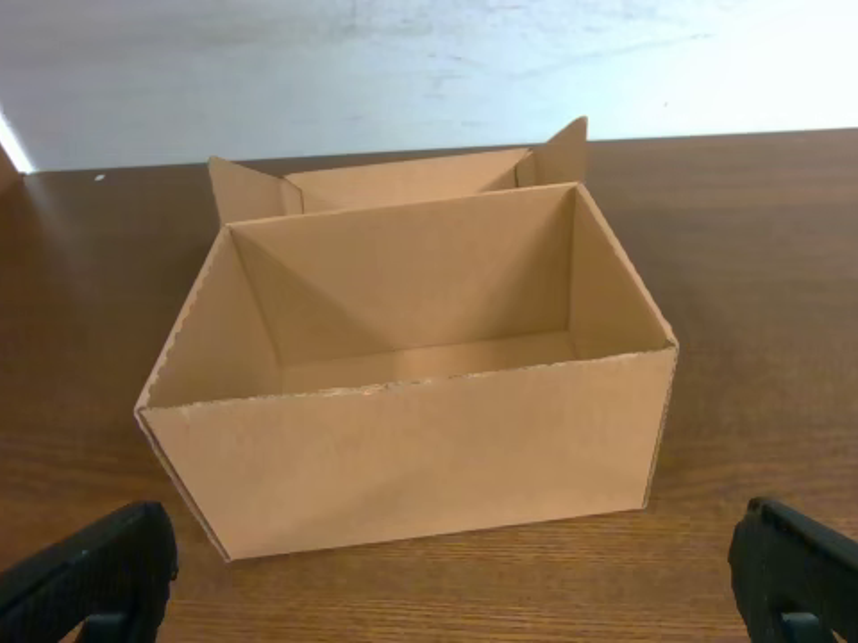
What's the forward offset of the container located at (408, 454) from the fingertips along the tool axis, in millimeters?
About 112 millimeters
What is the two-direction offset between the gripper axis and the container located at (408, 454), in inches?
Left 0.8 inches and down 3.0 inches
